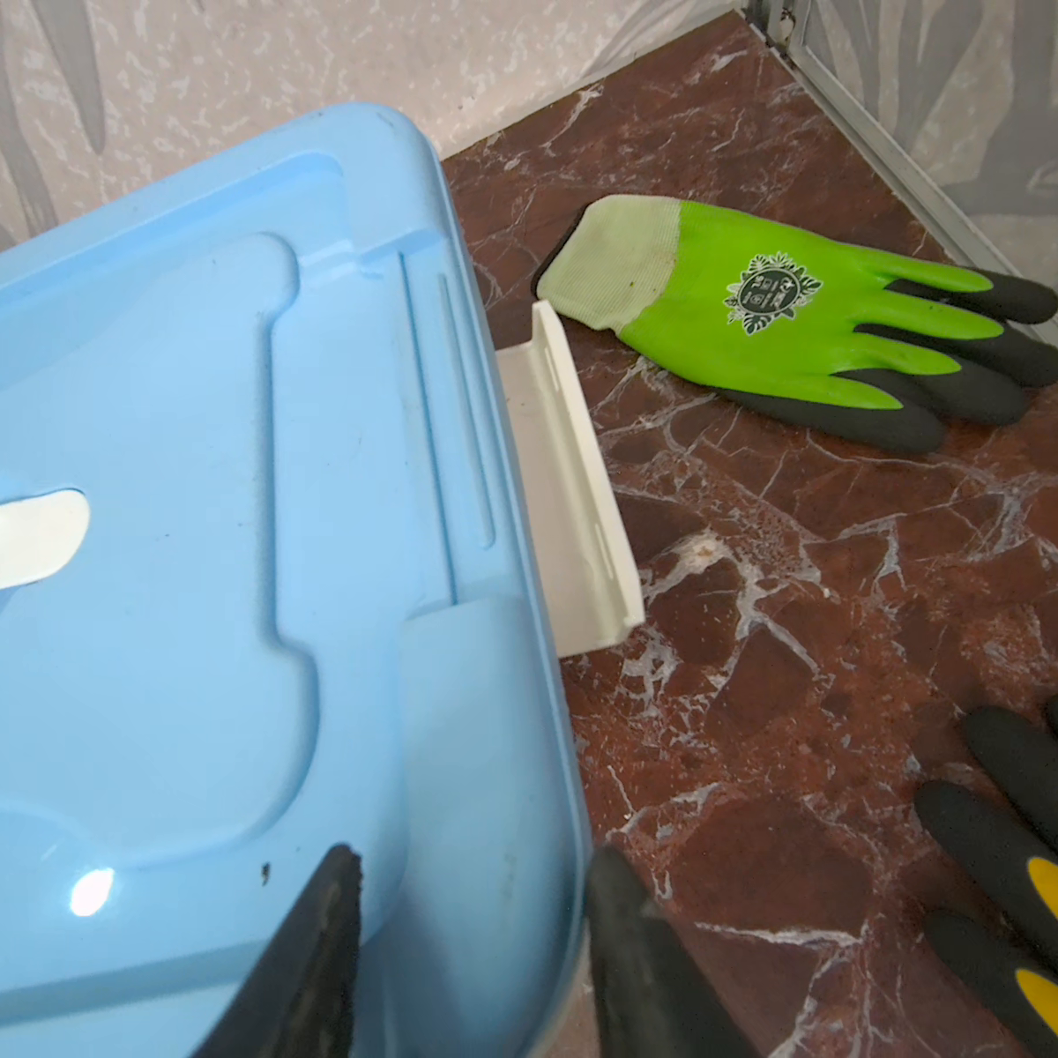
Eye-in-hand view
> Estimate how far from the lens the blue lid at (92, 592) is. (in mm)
146mm
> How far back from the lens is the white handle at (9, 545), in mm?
161mm
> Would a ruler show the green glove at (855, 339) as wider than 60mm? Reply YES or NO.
YES
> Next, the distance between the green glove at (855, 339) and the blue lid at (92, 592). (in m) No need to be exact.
0.33m
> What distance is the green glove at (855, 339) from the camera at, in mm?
285mm
